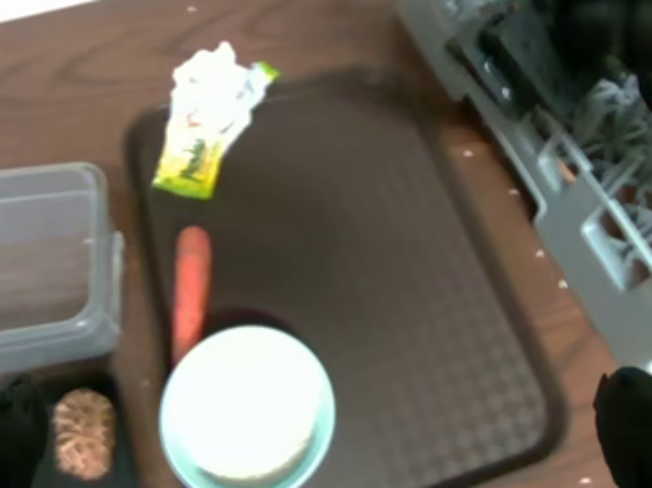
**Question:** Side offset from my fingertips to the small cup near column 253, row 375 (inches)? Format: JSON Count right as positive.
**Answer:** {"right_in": -2.1}

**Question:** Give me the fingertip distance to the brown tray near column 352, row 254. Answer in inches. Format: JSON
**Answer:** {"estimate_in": 16.9}

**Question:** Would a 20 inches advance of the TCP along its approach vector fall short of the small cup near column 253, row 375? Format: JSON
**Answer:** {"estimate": false}

